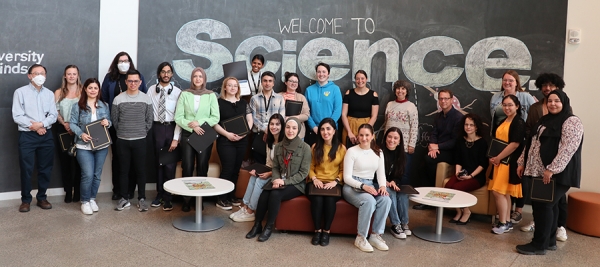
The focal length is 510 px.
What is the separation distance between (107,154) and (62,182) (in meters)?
0.69

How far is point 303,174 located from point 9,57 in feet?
12.7

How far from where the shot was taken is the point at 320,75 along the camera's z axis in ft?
21.5

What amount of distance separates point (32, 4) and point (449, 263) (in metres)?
5.58

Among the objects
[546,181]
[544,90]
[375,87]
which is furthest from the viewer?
[375,87]

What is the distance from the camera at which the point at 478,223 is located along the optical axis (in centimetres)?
596

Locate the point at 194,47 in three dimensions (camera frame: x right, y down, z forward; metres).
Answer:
(-1.47, -1.20, 7.17)

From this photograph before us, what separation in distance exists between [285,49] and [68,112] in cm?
294

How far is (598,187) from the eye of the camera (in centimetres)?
607

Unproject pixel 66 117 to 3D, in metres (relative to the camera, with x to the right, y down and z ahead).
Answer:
(-2.74, -0.19, 6.05)

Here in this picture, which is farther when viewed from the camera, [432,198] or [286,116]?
[286,116]

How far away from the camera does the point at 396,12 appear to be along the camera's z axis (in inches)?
278

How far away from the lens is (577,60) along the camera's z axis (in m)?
6.18

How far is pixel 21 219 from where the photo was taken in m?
5.51

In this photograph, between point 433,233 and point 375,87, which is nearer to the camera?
point 433,233

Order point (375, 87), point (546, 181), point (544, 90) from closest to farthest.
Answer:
point (546, 181), point (544, 90), point (375, 87)

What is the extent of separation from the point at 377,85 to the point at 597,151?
9.17 feet

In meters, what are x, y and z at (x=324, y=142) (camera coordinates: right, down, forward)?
(0.25, 0.09, 5.27)

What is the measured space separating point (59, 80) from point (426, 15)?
15.9ft

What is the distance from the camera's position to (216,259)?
449 centimetres

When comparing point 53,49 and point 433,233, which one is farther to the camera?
point 53,49

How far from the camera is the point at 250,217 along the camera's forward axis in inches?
224

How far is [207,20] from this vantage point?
23.5 ft
